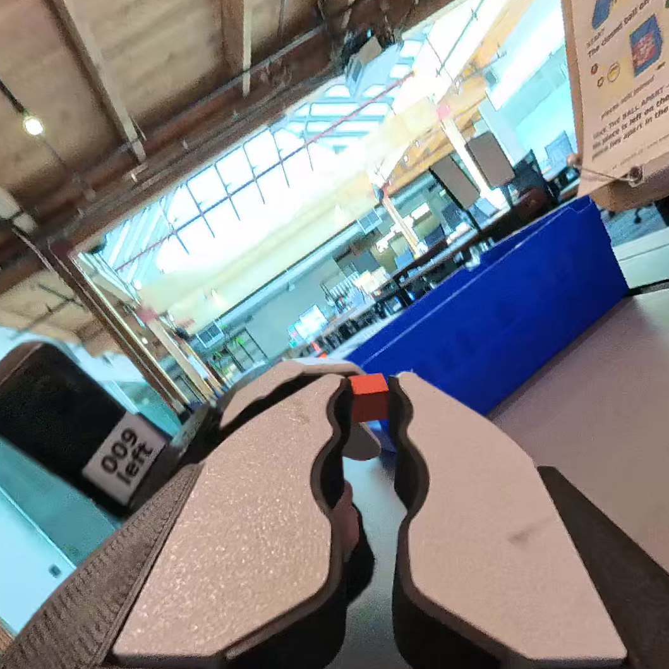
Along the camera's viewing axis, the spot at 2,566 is 4.218 m out.
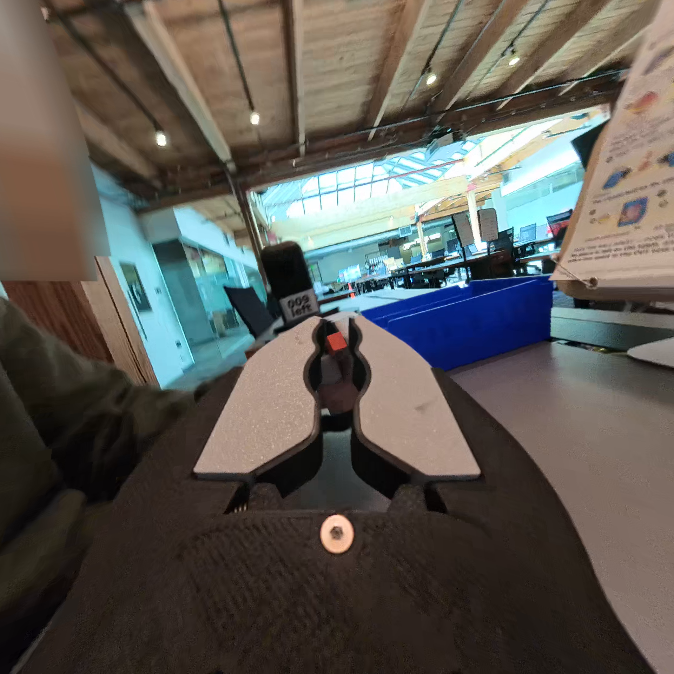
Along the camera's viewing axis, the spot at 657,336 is 0.379 m out.
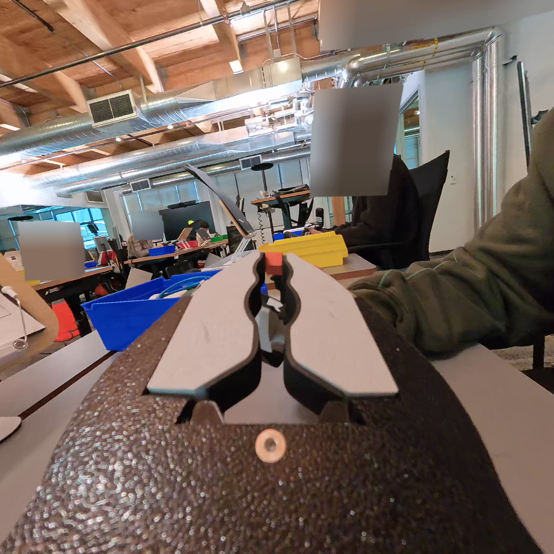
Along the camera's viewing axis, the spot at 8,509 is 0.199 m out.
